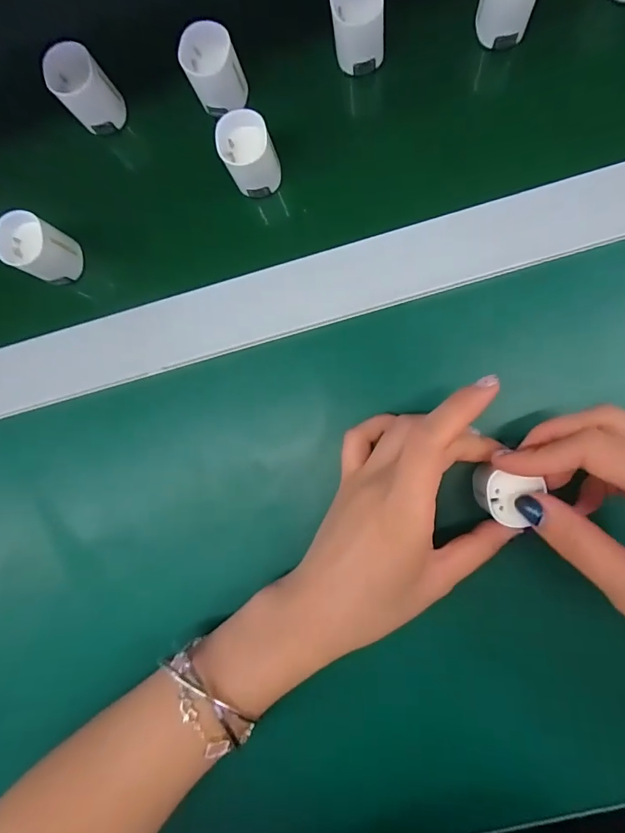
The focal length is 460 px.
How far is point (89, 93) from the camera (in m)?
0.253
